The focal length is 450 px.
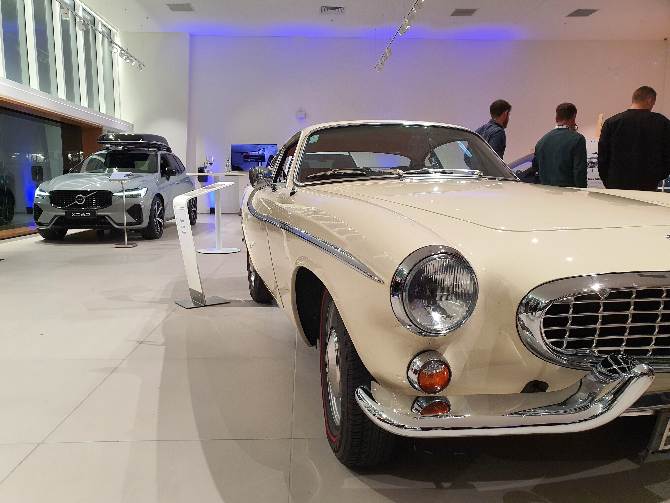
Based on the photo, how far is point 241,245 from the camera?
23.0ft

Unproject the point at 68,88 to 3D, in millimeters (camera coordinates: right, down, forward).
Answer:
(-6022, -3679, 10094)

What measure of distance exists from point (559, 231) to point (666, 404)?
532 mm

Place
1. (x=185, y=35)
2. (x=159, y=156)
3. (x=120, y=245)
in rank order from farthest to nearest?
(x=185, y=35)
(x=159, y=156)
(x=120, y=245)

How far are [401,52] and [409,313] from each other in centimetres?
1240

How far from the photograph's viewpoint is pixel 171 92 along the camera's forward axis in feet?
40.2

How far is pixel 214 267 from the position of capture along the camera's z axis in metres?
5.23

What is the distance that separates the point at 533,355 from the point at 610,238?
0.41 metres

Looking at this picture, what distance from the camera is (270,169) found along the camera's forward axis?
3441 mm

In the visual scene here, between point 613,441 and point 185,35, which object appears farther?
point 185,35

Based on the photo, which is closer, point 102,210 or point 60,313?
point 60,313

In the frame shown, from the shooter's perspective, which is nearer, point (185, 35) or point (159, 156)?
point (159, 156)

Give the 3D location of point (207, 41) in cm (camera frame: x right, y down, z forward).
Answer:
(-349, -575, 1223)

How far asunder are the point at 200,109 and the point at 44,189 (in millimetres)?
6368

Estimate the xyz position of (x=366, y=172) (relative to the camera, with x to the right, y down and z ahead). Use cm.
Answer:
(17, -41, 235)

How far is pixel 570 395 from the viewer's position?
115 cm

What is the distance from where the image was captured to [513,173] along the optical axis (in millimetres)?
2592

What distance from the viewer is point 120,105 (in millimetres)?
12273

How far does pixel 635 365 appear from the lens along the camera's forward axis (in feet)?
3.58

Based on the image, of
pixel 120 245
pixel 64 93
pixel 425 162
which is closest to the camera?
pixel 425 162

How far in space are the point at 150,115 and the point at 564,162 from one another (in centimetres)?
1144

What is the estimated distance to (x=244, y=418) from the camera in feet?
6.24

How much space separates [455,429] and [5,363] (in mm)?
2539
